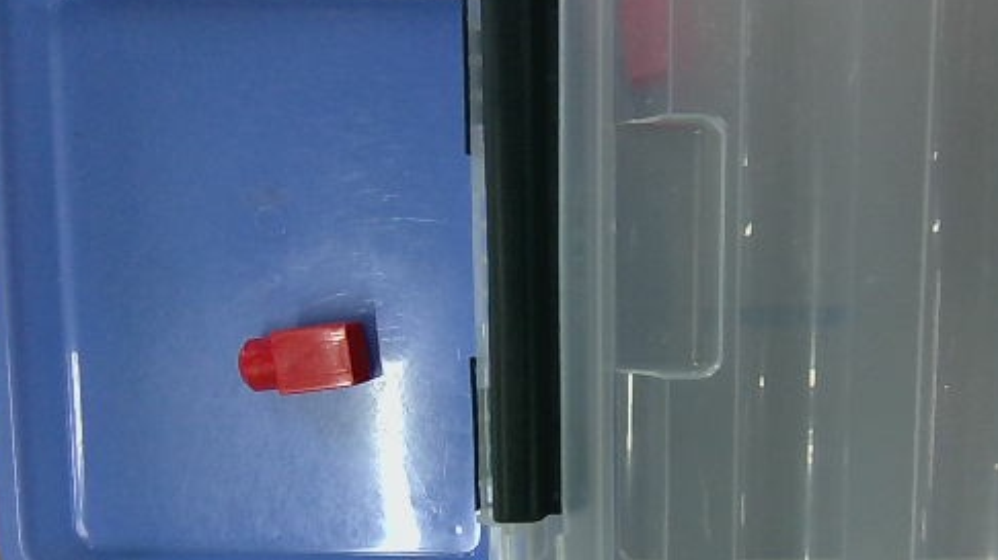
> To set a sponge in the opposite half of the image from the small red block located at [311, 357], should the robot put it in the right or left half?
right
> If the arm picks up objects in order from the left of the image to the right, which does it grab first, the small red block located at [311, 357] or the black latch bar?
the small red block
